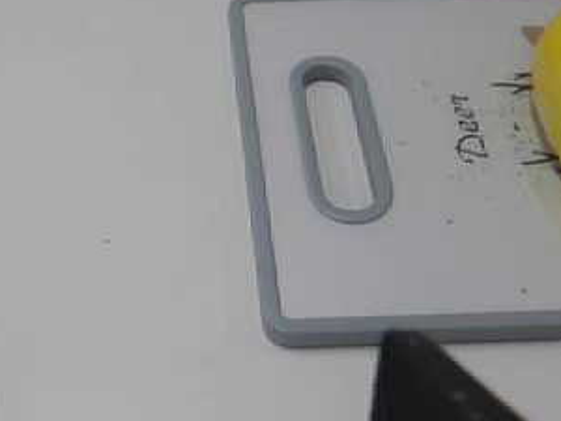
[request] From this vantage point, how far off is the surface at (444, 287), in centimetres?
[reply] approx. 42 cm
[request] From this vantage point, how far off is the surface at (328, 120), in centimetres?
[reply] approx. 48 cm
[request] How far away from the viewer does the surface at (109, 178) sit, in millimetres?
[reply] approx. 448 mm
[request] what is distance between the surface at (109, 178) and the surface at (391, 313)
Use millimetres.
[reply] approx. 149 mm
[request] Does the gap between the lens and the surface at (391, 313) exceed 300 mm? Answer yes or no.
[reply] yes
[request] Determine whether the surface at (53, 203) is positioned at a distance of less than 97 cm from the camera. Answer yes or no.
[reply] yes
